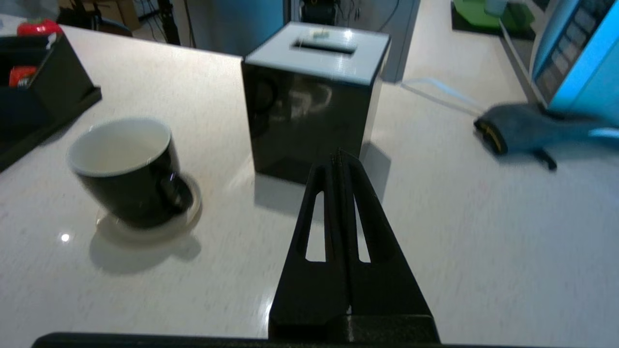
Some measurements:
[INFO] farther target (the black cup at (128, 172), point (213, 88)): point (213, 88)
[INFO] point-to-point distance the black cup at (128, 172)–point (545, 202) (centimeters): 45.2
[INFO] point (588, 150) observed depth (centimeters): 44.5
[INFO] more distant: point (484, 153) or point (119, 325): point (484, 153)
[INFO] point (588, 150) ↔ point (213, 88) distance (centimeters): 60.1
